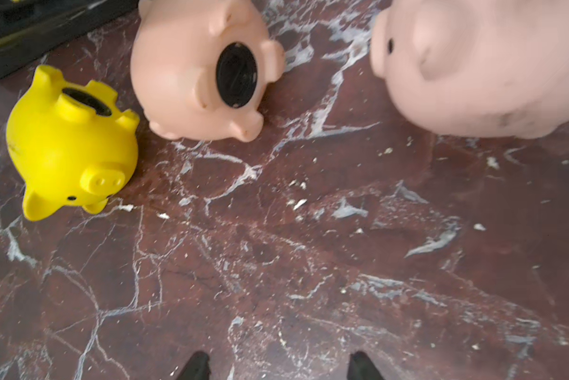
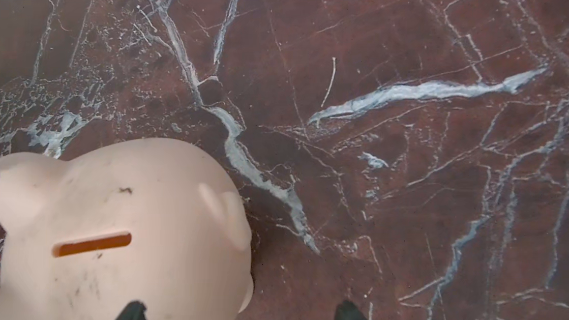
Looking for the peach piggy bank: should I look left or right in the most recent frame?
left

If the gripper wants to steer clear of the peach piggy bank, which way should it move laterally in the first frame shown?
left

